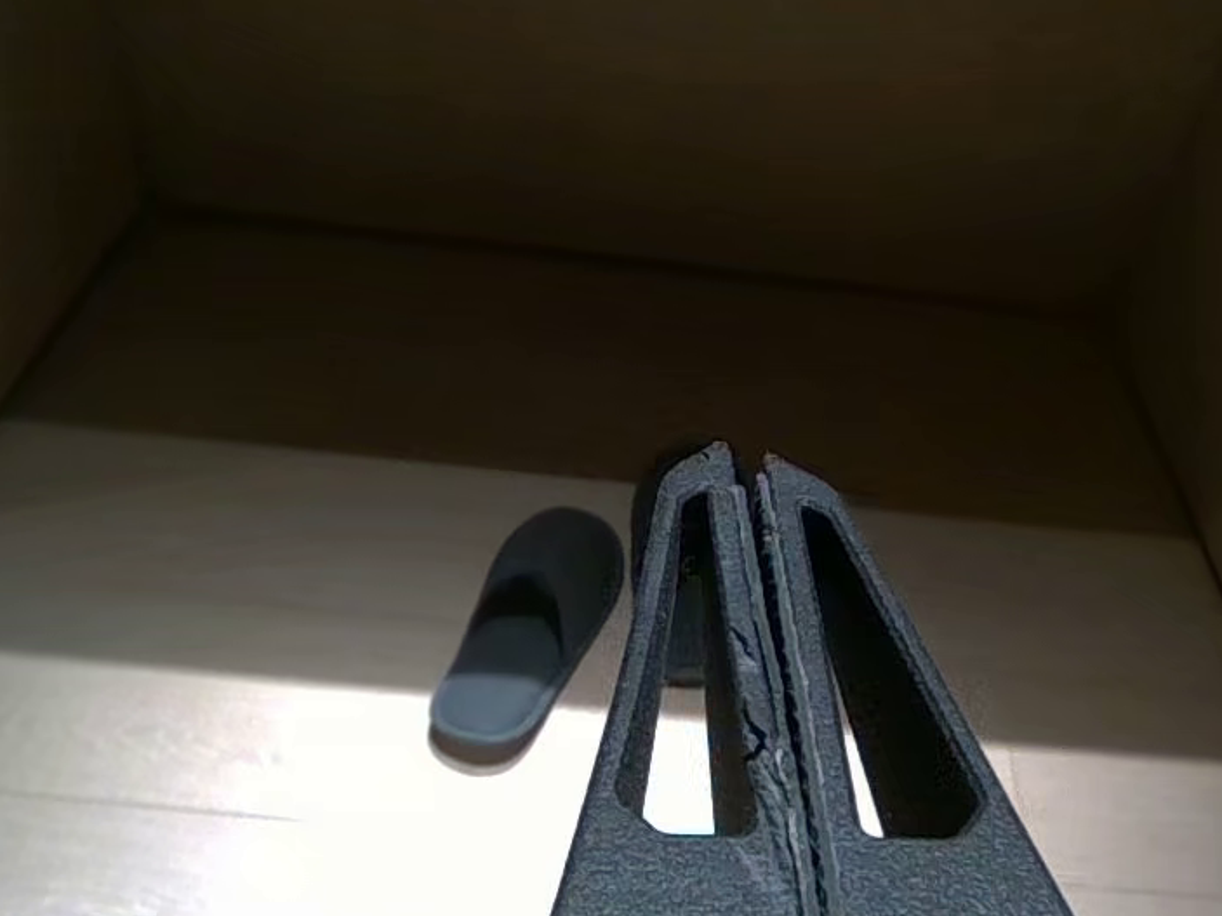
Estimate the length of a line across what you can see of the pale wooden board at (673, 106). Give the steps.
True span ≈ 112.2 cm
Edges: (143, 106), (1196, 106)
Span in the image = 1196 - 143 = 1053 px
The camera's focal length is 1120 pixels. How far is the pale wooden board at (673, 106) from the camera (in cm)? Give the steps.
Distance = focal length · true span / span in the image = 1120 · 112.2 / 1053 = 119.3 cm
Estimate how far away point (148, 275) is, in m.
1.213
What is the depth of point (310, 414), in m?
1.086
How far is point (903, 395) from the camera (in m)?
1.197
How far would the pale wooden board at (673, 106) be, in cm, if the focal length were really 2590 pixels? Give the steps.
Distance = focal length · true span / span in the image = 2590 · 112.2 / 1053 = 276.0 cm
